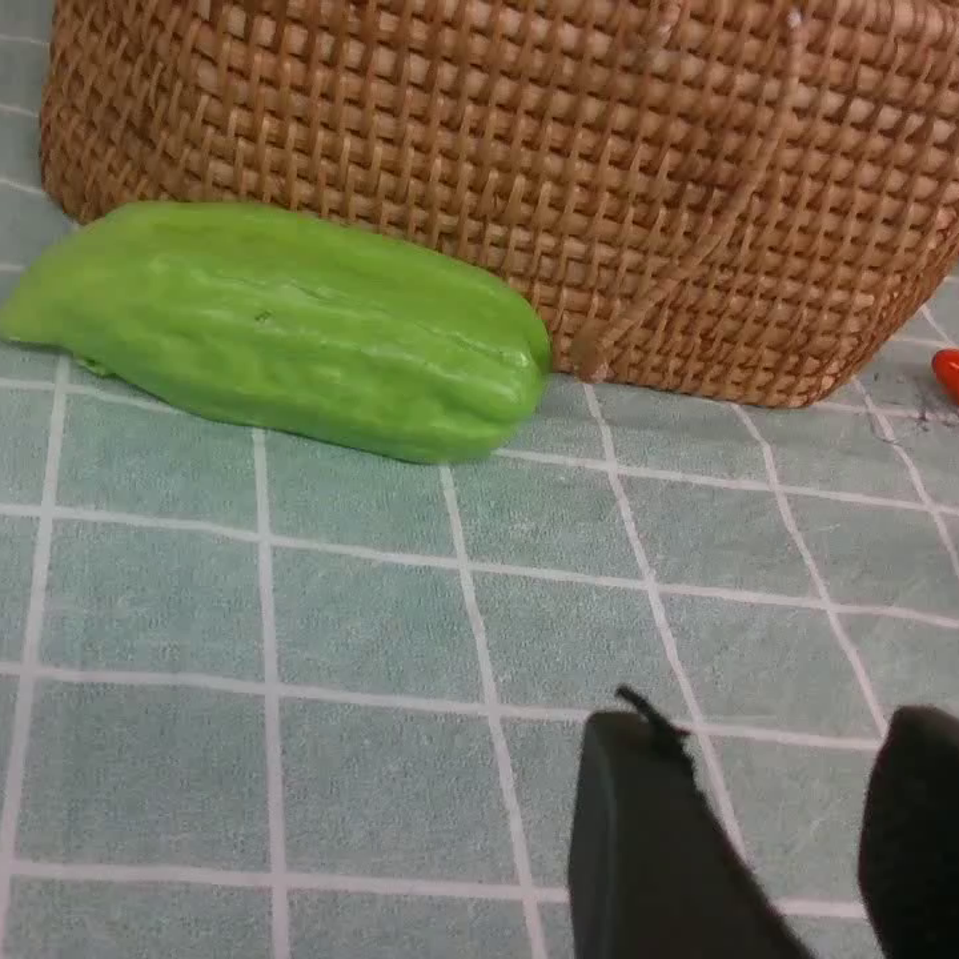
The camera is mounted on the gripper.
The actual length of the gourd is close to 5 inches.
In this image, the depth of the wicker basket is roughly 11 inches.
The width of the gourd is 2 inches.
